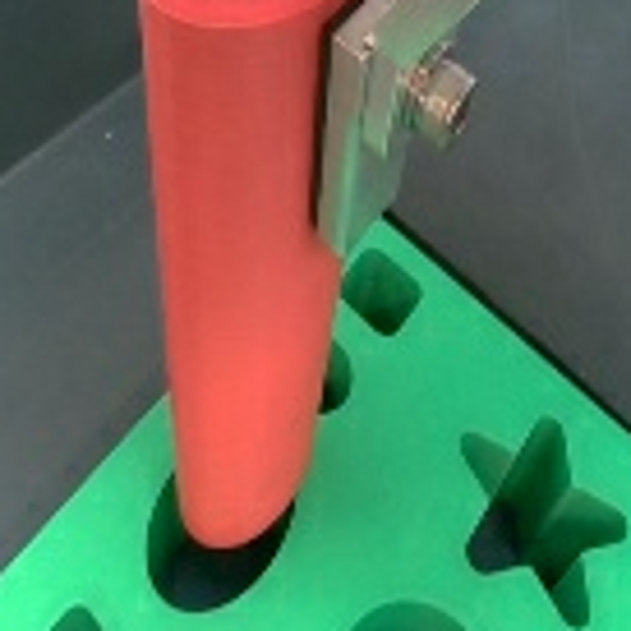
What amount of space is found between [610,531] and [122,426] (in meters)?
0.184

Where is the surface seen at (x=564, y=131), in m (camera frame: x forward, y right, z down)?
(0.327, 0.109, -0.061)

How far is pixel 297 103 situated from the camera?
4.56 inches

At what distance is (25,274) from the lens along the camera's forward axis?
0.320 metres

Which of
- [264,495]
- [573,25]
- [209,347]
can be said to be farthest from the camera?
[573,25]

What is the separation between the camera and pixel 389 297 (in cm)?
30.0

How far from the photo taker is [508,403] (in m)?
0.265

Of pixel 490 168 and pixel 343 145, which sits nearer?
pixel 343 145

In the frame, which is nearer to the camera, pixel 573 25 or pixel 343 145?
pixel 343 145

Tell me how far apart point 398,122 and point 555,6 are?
0.243 m

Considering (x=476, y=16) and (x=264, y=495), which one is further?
(x=476, y=16)

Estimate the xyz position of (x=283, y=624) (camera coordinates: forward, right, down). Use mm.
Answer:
(216, -10, 69)

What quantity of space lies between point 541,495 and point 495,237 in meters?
0.101

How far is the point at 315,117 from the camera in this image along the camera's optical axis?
0.121 metres

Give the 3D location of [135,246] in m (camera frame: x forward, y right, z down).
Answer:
(0.336, -0.086, -0.025)

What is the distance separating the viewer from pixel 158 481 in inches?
9.06

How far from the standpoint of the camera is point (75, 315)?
0.313 metres

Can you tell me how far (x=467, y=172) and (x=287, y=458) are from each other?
7.41 inches

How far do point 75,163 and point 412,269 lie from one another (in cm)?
17.9

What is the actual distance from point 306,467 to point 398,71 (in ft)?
0.441

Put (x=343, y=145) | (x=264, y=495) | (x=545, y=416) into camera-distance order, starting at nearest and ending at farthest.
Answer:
(x=343, y=145) → (x=264, y=495) → (x=545, y=416)

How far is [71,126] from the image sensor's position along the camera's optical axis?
0.367m

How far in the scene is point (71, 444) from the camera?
285mm
